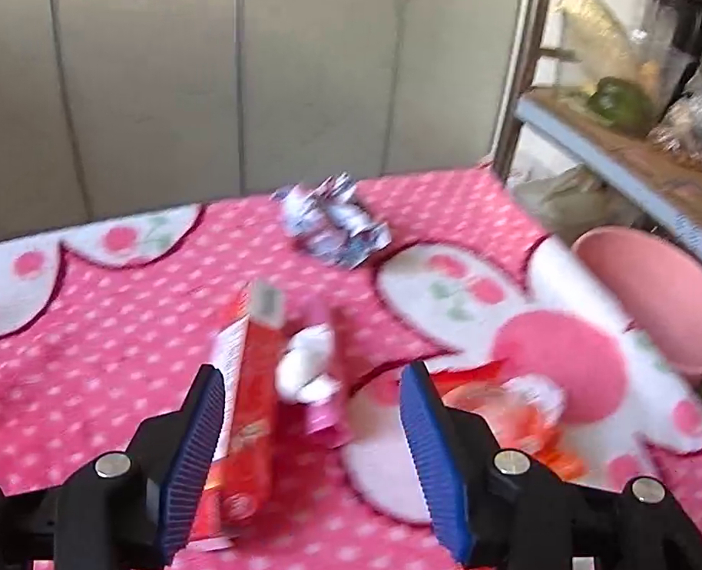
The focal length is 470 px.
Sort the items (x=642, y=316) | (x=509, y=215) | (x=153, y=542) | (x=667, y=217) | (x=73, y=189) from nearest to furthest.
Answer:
1. (x=153, y=542)
2. (x=509, y=215)
3. (x=667, y=217)
4. (x=642, y=316)
5. (x=73, y=189)

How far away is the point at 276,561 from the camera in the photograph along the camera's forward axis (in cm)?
20.1

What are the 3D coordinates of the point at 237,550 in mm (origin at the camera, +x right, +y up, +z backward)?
(-53, -132, -202)

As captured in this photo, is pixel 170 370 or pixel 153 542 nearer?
pixel 153 542

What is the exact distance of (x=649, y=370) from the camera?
0.301 m

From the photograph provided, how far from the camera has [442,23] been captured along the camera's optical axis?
1052mm

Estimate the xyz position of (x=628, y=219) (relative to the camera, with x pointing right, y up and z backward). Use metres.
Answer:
(0.536, 0.116, -0.791)

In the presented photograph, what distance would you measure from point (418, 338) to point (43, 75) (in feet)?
3.064

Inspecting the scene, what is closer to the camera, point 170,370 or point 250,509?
point 250,509

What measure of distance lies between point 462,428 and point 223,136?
1.074 metres

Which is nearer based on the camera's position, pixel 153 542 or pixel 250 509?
pixel 153 542

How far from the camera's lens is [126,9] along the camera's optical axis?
2.474 feet

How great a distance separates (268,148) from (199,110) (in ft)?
0.668

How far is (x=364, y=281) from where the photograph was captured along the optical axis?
0.359 m

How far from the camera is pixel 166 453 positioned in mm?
79

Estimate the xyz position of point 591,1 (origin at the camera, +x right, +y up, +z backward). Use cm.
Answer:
(37.8, 42.2, -55.9)

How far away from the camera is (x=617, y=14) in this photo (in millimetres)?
822

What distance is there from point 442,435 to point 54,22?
1.022 m

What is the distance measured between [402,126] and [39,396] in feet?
3.768

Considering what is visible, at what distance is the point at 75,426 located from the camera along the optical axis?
0.236 meters

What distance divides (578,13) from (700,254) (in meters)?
0.389

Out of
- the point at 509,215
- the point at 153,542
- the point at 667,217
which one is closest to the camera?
the point at 153,542

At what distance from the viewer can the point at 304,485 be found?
23.5 cm
